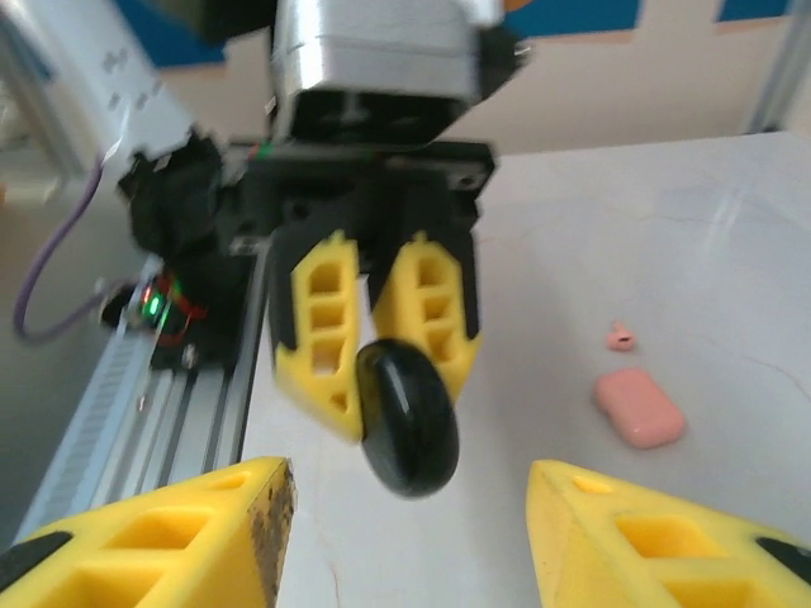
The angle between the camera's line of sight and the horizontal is 42 degrees.
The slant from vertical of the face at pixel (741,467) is 90 degrees.
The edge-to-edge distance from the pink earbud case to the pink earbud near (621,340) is 3.7 cm.
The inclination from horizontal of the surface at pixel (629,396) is 1 degree.
